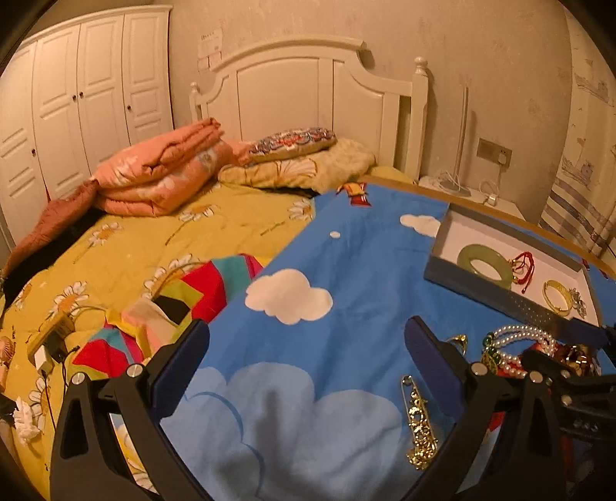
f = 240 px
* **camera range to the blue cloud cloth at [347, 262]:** 0.25 metres
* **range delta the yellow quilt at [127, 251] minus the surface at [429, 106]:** -0.23 metres
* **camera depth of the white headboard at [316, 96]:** 1.00 metres
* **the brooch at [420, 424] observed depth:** 0.11 metres
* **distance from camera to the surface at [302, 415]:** 0.13 metres
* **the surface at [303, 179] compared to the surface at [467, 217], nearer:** the surface at [467, 217]
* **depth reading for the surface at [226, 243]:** 0.58 metres
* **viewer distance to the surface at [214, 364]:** 0.16 metres
